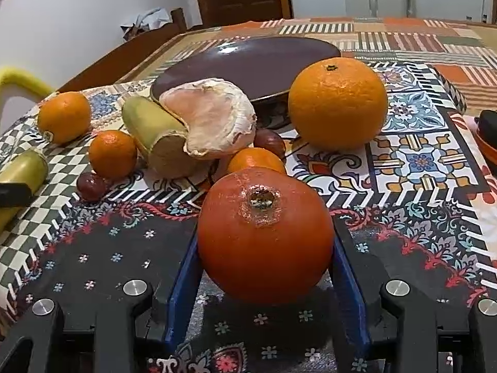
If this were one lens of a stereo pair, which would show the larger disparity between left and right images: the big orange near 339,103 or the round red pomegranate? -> the round red pomegranate
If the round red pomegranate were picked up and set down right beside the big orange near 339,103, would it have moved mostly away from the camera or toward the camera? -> away from the camera
